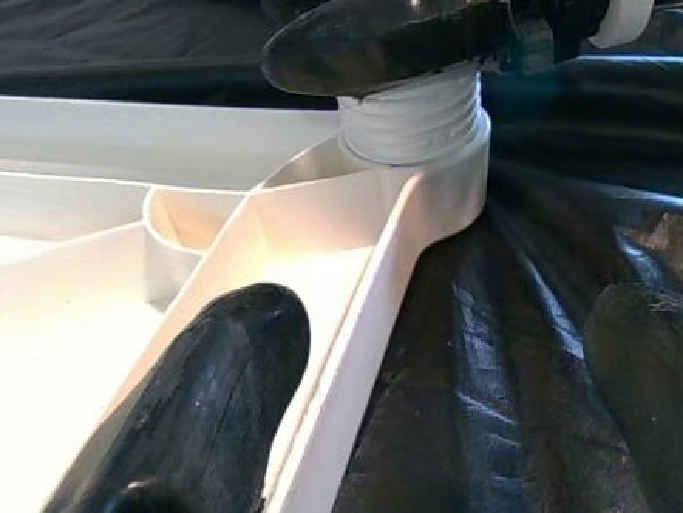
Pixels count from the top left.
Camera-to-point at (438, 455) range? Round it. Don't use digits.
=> Seventeen centimetres
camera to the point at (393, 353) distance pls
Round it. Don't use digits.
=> Nineteen centimetres
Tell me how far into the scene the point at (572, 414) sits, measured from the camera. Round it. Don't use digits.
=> Seventeen centimetres
